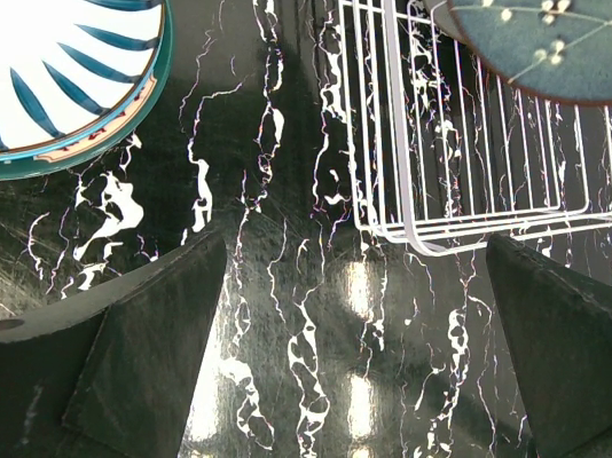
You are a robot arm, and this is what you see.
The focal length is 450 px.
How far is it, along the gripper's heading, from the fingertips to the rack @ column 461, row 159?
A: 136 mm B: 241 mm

B

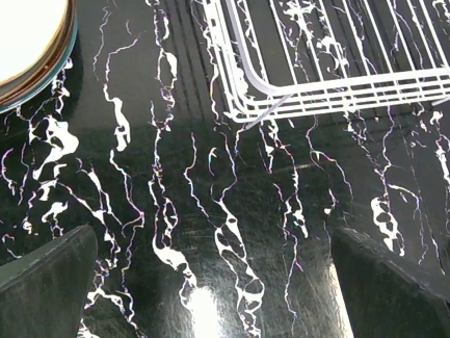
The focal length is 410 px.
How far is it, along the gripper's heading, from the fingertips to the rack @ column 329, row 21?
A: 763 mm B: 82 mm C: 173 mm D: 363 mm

D

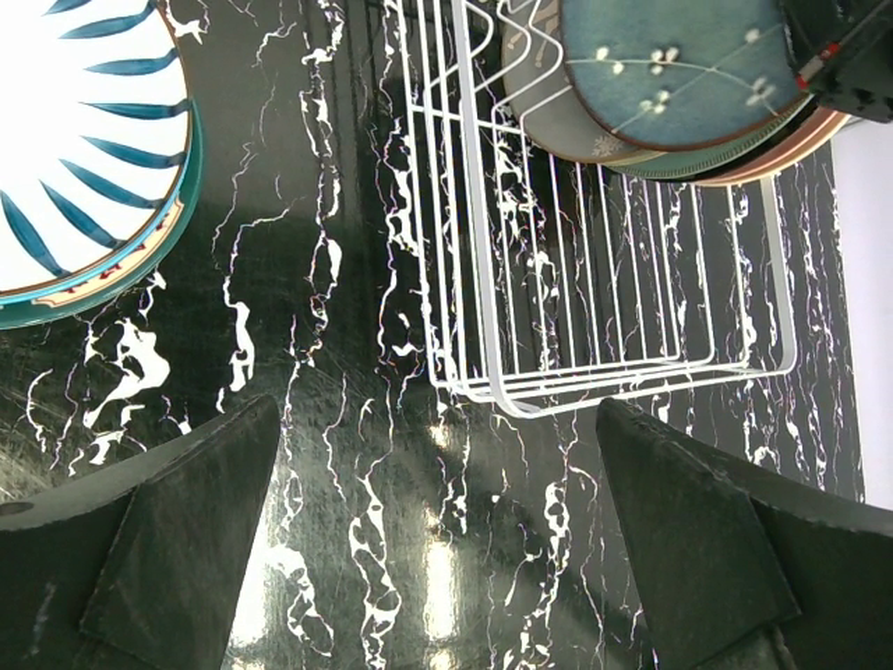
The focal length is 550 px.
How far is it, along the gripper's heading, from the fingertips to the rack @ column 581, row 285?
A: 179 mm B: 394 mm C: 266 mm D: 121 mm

C

